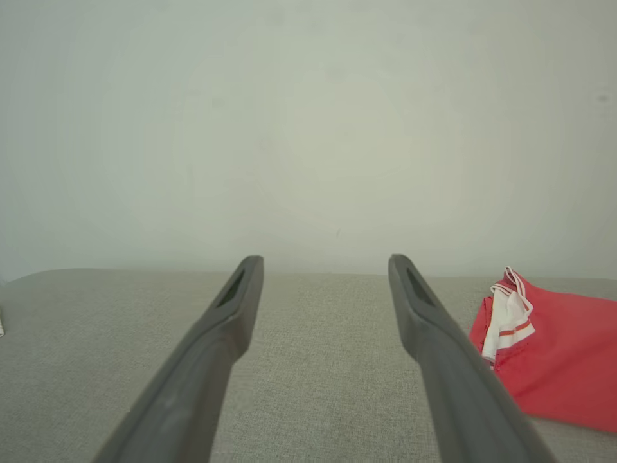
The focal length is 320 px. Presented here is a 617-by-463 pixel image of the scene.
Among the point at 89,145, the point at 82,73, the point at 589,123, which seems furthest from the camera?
the point at 89,145

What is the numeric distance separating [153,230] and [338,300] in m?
0.468

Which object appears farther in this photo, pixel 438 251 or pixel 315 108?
pixel 438 251

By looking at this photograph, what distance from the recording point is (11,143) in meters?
0.679

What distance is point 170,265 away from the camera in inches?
27.44

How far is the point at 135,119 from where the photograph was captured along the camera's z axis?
56.9 centimetres

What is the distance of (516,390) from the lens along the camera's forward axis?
0.208m

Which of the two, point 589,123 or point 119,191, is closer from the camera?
point 589,123

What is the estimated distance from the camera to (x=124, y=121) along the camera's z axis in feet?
1.895

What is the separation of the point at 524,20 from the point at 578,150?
0.602ft

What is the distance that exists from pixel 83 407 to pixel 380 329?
10.67 inches

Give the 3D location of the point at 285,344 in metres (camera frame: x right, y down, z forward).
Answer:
(-0.023, 0.110, 0.310)

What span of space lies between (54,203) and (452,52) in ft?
2.729

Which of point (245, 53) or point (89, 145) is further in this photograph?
point (89, 145)

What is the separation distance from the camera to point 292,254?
1.965 ft

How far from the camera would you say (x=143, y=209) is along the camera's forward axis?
65.3 centimetres

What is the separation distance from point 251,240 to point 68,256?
1.639ft

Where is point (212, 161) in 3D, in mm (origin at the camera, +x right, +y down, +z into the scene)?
(-166, -121, 561)

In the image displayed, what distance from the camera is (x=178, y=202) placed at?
2.030ft

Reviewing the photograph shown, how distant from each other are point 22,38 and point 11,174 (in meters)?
0.304

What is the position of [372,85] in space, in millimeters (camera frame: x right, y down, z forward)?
(89, -205, 435)

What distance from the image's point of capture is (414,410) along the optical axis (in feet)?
0.753

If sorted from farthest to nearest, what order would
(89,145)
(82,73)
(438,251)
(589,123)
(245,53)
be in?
(89,145), (82,73), (438,251), (245,53), (589,123)
